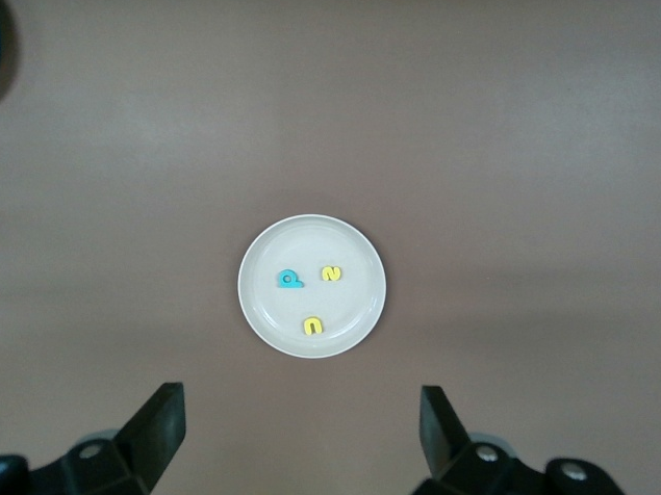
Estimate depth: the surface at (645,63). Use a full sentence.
The distance between the camera and the surface at (645,63) comes out to 506 millimetres.

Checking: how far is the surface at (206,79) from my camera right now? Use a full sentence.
In camera coordinates, the surface at (206,79) has a depth of 527 millimetres.

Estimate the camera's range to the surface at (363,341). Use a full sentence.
The estimated depth of the surface at (363,341) from the camera is 573 millimetres.

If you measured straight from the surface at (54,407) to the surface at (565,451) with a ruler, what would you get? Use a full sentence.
A straight line from the surface at (54,407) to the surface at (565,451) would be 768 millimetres long.

